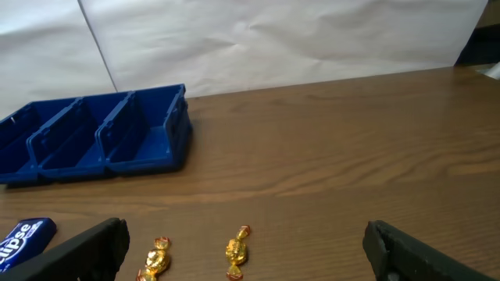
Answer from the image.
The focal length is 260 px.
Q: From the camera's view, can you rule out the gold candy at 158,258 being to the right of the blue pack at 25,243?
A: no
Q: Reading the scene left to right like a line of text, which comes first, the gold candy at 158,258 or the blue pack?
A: the blue pack
